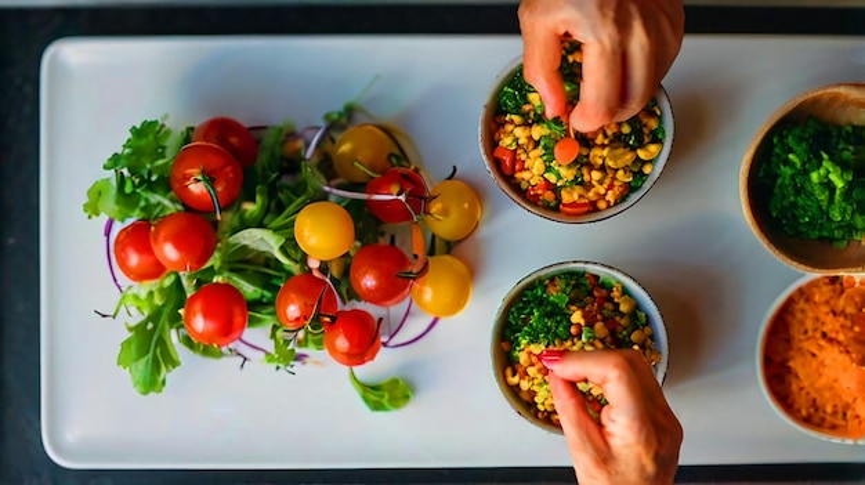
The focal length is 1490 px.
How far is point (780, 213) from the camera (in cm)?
78.2
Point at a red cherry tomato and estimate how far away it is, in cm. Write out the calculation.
Location: (206, 176)
Endpoints: (172, 165), (241, 187)
Size in pixels = sqrt((241 - 172)^2 + (187 - 165)^2) = 72 px
Actual size: about 3.8 cm
Depth = focal length * actual size / size in pixels = 1490 * 3.8 / 72 = 78.6 cm
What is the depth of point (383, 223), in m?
0.817
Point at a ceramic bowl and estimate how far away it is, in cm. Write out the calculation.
Location: (554, 213)
Endpoints: (480, 141), (661, 173)
Size in pixels = sqrt((661 - 480)^2 + (173 - 141)^2) = 184 px
Actual size: about 9.5 cm
Depth = focal length * actual size / size in pixels = 1490 * 9.5 / 184 = 76.9 cm
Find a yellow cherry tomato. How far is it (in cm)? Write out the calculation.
Location: (364, 152)
Endpoints: (333, 165), (393, 138)
Size in pixels = sqrt((393 - 333)^2 + (165 - 138)^2) = 66 px
Actual size: about 3.5 cm
Depth = focal length * actual size / size in pixels = 1490 * 3.5 / 66 = 79.0 cm
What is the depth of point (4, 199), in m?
0.855
